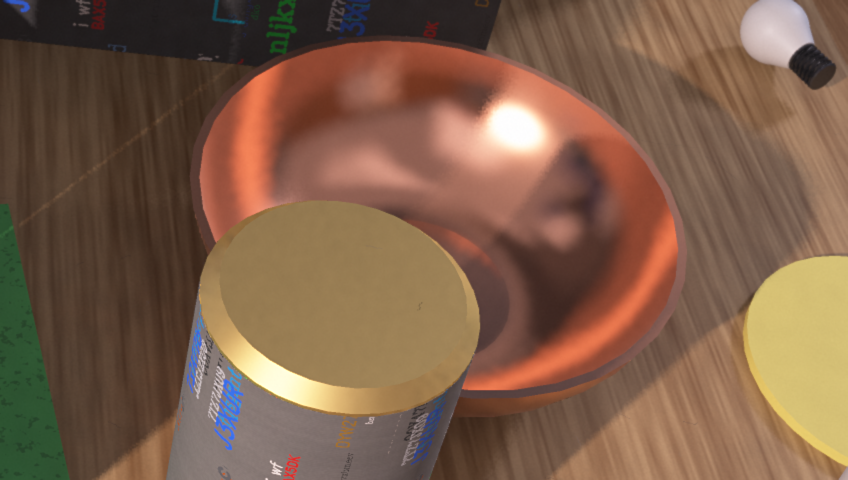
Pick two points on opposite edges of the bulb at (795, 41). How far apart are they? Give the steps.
Real span ~ 3.9 cm
Edge pixels: (745, 15), (830, 60)
Span in pixels = sqrt((830 - 745)**2 + (60 - 15)**2) = 96 px
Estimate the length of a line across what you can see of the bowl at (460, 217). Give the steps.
Real span ~ 15.9 cm
Edge pixels: (245, 75), (648, 342)
Span in pixels = sqrt((648 - 245)**2 + (342 - 75)**2) = 483 px
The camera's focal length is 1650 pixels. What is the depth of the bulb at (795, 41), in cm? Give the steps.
Distance from the camera = focal length * real span / span in pixels = 1650 * 3.9 / 96 = 67.0 cm
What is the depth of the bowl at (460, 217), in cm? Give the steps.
Distance from the camera = focal length * real span / span in pixels = 1650 * 15.9 / 483 = 54.3 cm
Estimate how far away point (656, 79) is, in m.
0.67
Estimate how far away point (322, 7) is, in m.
0.60
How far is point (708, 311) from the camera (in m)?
0.58
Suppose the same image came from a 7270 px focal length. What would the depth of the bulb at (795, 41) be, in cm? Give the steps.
Distance from the camera = focal length * real span / span in pixels = 7270 * 3.9 / 96 = 295.3 cm
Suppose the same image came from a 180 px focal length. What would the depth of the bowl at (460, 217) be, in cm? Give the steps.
Distance from the camera = focal length * real span / span in pixels = 180 * 15.9 / 483 = 5.9 cm
